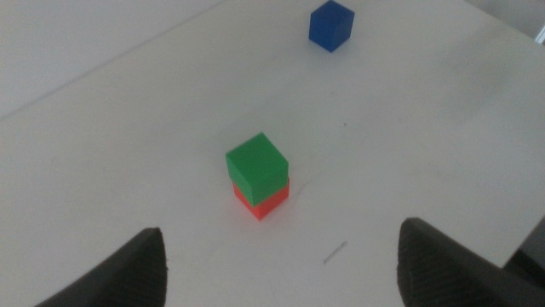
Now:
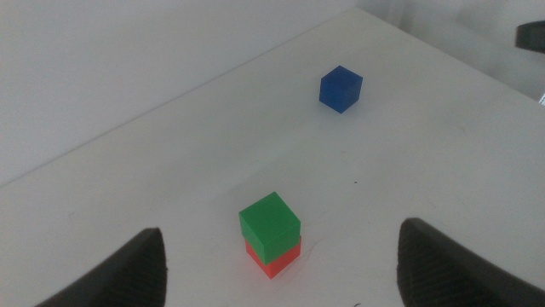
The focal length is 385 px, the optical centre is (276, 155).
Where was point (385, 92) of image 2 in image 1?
[378, 29]
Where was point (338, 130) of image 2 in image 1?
[328, 70]
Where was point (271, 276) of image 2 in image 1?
[259, 218]
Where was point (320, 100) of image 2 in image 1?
[310, 37]
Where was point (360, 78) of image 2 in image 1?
[352, 14]
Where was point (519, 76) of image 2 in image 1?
[516, 13]
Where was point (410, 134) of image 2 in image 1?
[403, 73]
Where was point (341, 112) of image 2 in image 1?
[331, 50]
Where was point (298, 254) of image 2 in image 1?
[286, 196]
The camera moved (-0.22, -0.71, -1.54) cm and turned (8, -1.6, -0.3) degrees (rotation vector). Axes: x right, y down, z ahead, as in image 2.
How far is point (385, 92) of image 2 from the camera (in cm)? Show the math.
Same point in image 1: (378, 29)
Lens distortion: small
With the camera's turn undone = (378, 29) rotated by (-8, 1.6, 0.3) degrees = (386, 86)
Parallax in y = 86 - 92 = -6 px, too small to triangulate
Estimated depth: about 69.6 cm
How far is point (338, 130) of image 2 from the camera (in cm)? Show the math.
Same point in image 1: (328, 70)
Lens distortion: small
With the camera's turn undone = (328, 70) rotated by (-8, 1.6, 0.3) degrees = (338, 125)
Parallax in y = 125 - 130 = -5 px, too small to triangulate
Estimated depth: about 64.2 cm
